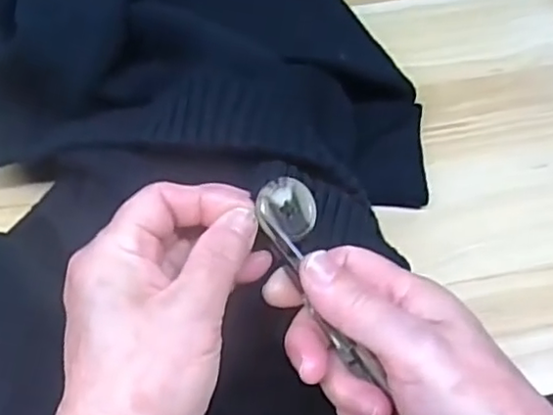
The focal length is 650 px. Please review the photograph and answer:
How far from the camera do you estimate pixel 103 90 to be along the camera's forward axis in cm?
36.1

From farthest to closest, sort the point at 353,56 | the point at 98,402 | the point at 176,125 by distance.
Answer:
the point at 353,56, the point at 176,125, the point at 98,402

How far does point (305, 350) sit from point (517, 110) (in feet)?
1.044

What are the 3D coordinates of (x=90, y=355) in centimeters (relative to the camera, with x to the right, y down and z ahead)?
(-6.1, 4.9, 21.4)

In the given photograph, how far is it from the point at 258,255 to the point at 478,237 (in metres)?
0.219

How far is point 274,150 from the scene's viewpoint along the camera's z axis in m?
0.320

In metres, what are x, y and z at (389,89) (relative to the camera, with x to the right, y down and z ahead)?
(0.075, -0.078, 0.432)

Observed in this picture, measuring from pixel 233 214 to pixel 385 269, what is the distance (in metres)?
0.065

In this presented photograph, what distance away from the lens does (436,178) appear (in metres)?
0.449

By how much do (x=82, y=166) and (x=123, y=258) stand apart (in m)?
0.162

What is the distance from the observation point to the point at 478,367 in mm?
218

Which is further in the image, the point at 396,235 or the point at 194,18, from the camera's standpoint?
the point at 396,235

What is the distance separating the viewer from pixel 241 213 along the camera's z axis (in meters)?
0.253

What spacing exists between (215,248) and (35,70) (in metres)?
0.189

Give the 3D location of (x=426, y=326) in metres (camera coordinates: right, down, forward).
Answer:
(0.052, 0.041, 0.223)

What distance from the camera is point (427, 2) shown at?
1.690ft

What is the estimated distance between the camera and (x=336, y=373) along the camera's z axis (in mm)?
256

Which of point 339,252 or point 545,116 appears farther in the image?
point 545,116

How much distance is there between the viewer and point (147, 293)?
0.748ft

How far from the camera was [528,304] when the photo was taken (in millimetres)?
414

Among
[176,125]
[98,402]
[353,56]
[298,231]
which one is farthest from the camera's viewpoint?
[353,56]

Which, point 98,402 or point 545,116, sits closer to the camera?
point 98,402

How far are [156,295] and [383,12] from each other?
0.354 metres
